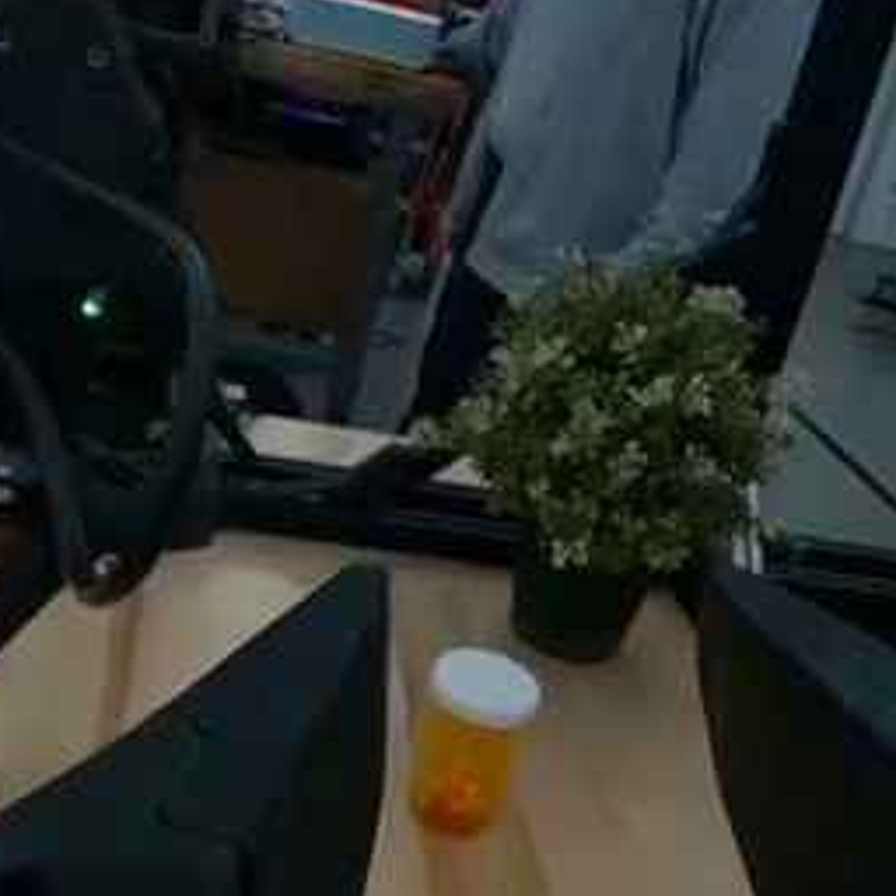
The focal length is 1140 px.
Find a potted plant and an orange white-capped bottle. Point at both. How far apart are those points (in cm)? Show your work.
Potted plant: at (617, 421), depth ≈ 52.5 cm
Orange white-capped bottle: at (488, 694), depth ≈ 46.5 cm
Difference across the image ≈ 12.8 cm
Depth difference = 52.5 - 46.5 = 6.0 cm
Total distance = √(difference across the image² + depth difference²) = √(12.8² + 6.0²) = 14.1 cm
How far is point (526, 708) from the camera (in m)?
0.461
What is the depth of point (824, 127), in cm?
62.1
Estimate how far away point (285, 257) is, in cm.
283.0
